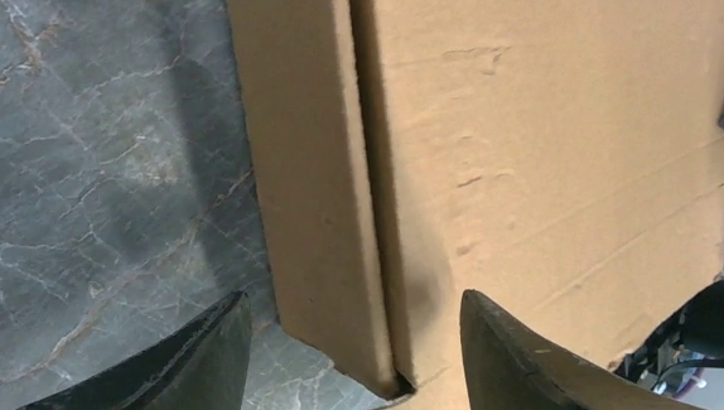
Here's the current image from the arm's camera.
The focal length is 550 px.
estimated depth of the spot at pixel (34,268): 14.8 centimeters.
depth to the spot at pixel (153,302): 17.1 centimeters.
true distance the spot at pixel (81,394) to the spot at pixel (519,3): 14.9 centimeters.
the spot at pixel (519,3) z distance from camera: 16.2 centimeters.
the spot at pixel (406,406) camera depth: 15.3 centimeters.
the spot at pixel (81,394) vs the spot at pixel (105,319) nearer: The spot at pixel (81,394).
